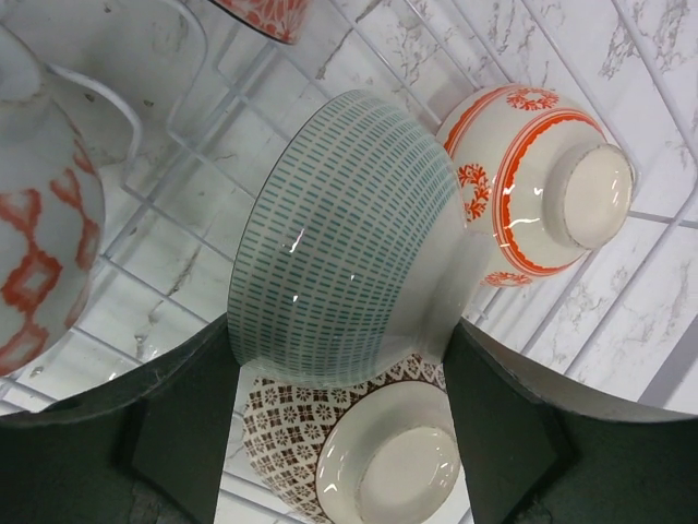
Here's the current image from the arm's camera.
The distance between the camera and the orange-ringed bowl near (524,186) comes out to 19 cm.
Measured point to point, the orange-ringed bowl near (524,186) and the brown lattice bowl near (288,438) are 15 cm apart.
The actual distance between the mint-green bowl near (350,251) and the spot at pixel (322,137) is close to 3 cm.
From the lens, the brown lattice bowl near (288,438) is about 18 cm away.
